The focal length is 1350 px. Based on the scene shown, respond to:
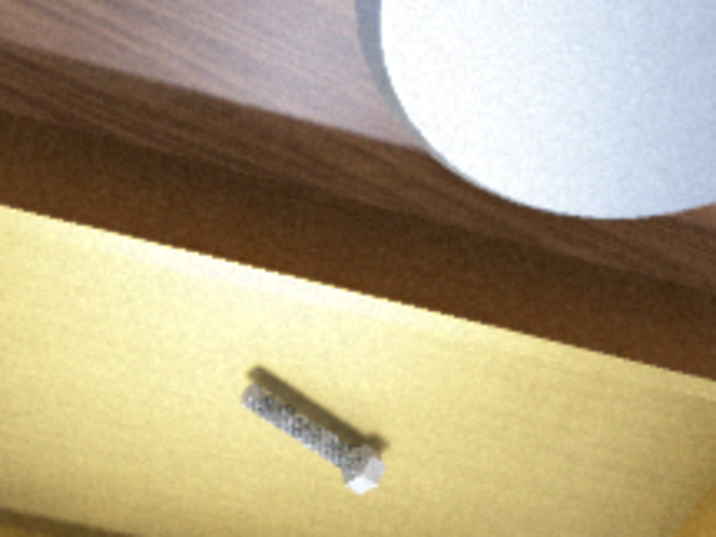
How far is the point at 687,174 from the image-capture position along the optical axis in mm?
198

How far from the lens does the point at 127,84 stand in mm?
341

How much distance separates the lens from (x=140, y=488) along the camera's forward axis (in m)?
0.461

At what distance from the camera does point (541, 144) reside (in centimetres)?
19.7

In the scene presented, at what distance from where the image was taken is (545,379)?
0.398 metres

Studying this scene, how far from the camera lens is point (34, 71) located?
341mm

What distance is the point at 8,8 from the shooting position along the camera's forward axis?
0.329 metres

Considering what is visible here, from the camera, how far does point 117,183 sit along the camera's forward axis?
34.3 cm

